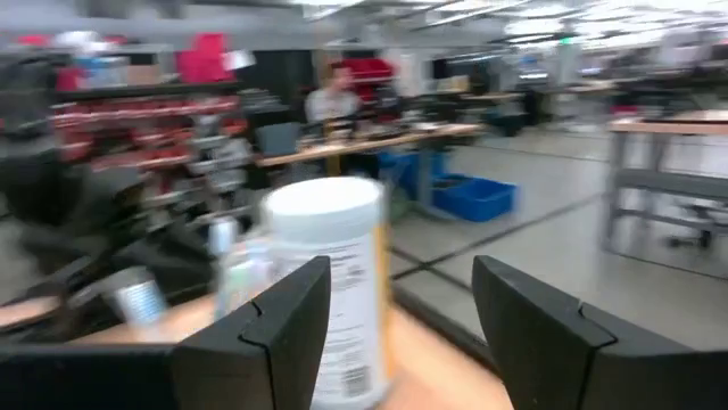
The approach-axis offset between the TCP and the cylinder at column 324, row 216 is 17 centimeters.
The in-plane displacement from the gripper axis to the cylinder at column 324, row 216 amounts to 4 centimeters to the left and 5 centimeters down.
